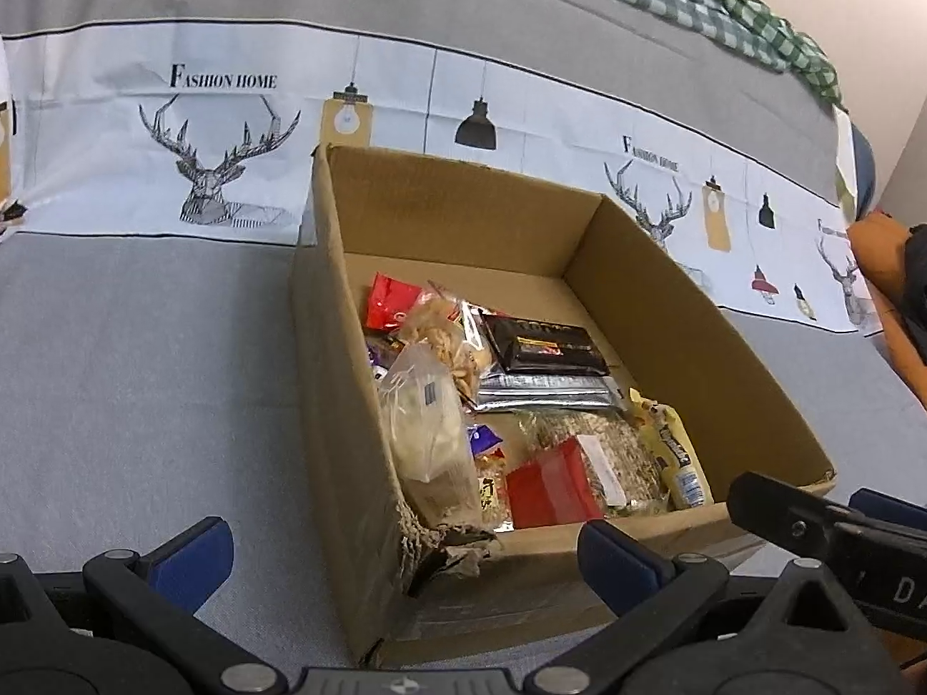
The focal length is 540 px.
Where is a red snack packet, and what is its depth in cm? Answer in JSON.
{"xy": [548, 490], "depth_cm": 29.1}
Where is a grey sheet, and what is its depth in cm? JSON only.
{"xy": [95, 393], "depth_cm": 31.3}
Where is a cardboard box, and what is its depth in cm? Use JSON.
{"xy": [532, 248], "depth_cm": 49.7}
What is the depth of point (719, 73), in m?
0.684
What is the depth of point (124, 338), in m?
0.355
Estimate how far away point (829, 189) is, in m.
0.884
